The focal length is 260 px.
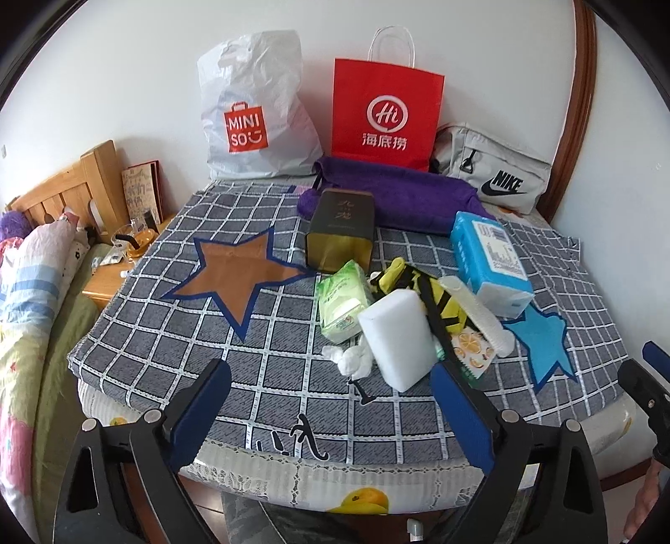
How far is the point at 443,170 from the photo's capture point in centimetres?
53.3

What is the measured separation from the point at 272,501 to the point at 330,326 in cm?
17.7

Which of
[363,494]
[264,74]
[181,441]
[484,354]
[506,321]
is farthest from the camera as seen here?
[264,74]

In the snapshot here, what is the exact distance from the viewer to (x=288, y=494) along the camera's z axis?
0.16 metres

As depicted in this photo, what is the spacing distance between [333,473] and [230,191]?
0.50 meters

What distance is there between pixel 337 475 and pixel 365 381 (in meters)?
0.10

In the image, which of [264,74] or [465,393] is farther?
[264,74]

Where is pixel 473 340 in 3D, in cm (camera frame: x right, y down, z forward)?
(15.2, 5.2, 24.2)

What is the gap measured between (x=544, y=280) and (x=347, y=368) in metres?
0.38

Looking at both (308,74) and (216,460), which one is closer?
(216,460)

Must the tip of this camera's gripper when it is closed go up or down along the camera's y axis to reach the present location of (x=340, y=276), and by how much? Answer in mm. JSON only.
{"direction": "up", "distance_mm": 50}

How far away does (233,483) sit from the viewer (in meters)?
0.16

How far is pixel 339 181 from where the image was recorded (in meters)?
0.50

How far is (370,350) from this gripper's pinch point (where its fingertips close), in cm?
11.7

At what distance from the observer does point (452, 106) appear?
19.06 inches

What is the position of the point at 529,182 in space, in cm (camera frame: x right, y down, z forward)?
(50.3, -27.6, 46.7)

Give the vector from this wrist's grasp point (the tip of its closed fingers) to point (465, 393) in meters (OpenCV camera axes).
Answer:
(0.048, 0.002, -0.052)

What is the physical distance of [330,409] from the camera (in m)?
0.21

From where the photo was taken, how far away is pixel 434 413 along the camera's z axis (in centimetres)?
21.3

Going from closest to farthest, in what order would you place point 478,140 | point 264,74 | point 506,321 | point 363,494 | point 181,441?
1. point 181,441
2. point 363,494
3. point 506,321
4. point 264,74
5. point 478,140

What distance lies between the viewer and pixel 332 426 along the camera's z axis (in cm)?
20.2

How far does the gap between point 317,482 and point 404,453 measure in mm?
78

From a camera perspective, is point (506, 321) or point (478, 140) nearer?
point (506, 321)

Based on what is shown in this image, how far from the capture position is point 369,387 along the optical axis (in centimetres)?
23.2

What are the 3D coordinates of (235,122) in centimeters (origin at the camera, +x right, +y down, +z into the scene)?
(-18.2, -32.1, 38.8)

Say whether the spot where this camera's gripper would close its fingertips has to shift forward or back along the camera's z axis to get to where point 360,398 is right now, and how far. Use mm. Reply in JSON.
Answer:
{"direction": "forward", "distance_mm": 93}

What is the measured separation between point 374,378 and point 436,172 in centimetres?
53.0
